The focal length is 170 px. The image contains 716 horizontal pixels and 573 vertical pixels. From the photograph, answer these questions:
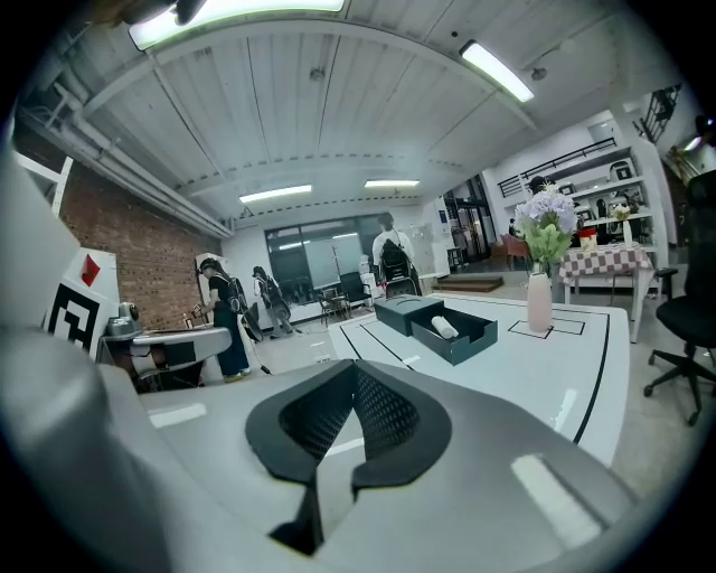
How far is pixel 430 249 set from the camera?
4.478m

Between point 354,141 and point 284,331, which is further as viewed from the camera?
point 284,331

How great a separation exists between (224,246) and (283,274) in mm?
1729

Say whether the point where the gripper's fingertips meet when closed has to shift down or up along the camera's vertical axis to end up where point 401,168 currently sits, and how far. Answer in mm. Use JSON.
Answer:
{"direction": "up", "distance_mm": 2153}

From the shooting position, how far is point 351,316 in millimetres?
3736

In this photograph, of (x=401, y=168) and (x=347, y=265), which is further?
(x=347, y=265)

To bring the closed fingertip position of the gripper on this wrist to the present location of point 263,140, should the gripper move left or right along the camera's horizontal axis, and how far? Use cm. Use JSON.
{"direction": "left", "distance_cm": 120.3}

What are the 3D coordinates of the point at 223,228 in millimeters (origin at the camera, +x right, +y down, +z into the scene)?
(-2859, -1114, 2996)

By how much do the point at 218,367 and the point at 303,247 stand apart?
3269mm

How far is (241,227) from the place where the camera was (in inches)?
148.00

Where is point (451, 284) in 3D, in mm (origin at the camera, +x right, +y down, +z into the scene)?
(2318, 98, 3834)

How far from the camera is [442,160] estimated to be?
2919mm

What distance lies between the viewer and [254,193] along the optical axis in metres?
2.294

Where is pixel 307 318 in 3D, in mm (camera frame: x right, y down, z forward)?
(-1234, 934, 4065)

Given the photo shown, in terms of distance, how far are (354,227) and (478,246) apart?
11.984 feet

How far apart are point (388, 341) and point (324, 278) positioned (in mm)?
4038

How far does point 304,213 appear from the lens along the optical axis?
13.732 feet

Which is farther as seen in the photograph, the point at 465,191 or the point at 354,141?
the point at 465,191

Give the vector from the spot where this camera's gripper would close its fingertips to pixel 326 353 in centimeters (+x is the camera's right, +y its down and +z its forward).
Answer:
(-41.2, 93.6, 208.6)

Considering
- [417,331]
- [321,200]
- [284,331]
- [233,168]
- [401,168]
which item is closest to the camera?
[417,331]

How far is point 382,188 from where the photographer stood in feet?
13.041

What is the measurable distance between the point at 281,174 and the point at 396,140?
1.895 metres

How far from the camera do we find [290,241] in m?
4.191

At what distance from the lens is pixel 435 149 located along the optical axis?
2526 mm

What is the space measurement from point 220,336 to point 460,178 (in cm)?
492.9

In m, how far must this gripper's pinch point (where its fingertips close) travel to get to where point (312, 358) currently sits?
2.294

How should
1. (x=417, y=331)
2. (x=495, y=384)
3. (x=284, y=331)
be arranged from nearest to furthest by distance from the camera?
(x=495, y=384) → (x=417, y=331) → (x=284, y=331)
